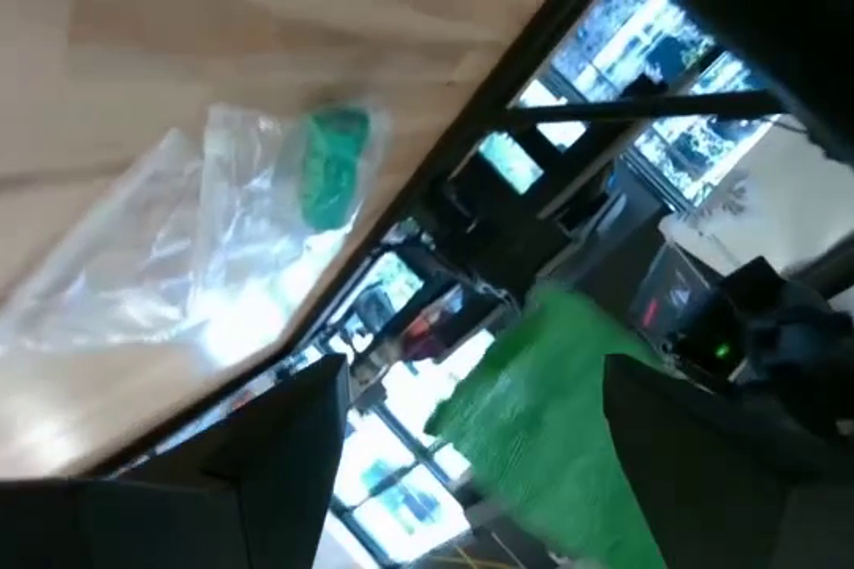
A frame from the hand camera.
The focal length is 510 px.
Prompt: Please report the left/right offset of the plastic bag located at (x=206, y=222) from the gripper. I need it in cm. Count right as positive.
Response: -14.3

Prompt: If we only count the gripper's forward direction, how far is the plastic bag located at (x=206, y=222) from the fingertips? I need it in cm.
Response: 19.6

